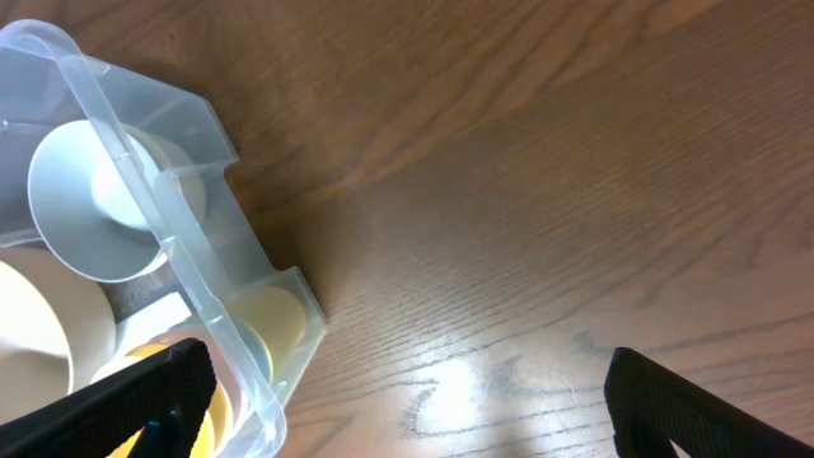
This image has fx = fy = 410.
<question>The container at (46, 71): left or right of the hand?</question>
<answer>left</answer>
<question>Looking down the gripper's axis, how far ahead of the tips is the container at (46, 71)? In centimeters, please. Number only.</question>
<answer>19.6</answer>
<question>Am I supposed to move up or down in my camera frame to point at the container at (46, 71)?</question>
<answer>up</answer>
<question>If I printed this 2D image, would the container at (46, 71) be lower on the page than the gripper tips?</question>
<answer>no</answer>
